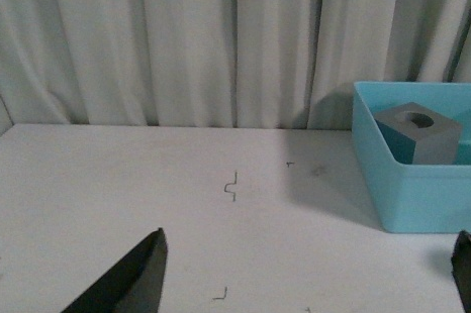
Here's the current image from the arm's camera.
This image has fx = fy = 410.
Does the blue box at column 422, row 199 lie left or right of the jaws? right
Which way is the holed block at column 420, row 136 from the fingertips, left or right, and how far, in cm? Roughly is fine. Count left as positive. -19
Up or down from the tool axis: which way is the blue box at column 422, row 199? down
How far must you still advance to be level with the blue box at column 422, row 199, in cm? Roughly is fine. 28
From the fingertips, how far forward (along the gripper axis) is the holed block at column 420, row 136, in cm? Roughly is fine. 37
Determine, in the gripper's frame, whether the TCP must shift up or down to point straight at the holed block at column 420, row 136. down
